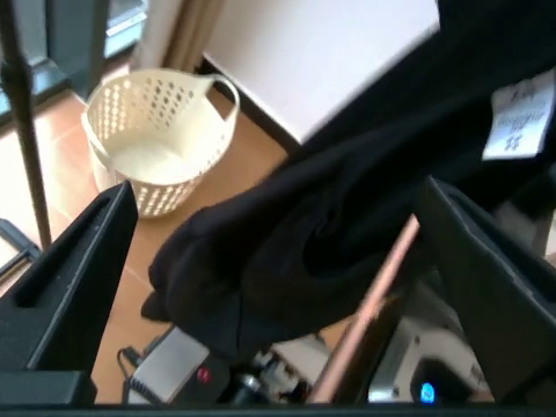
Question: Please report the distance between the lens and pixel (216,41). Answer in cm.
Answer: I'd say 126.1 centimetres.

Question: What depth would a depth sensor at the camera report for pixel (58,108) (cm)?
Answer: The depth is 116.5 centimetres.

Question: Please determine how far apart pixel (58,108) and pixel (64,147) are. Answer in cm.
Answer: Best guess: 15.1 centimetres.

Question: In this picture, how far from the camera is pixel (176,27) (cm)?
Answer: It's about 98.7 centimetres away.

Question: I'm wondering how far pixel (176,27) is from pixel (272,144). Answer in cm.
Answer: Around 62.2 centimetres, point to point.

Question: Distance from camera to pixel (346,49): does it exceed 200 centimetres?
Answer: No.

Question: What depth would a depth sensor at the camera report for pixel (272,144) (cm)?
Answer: 151.0 centimetres.

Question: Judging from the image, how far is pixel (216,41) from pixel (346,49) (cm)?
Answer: I get 45.0 centimetres.

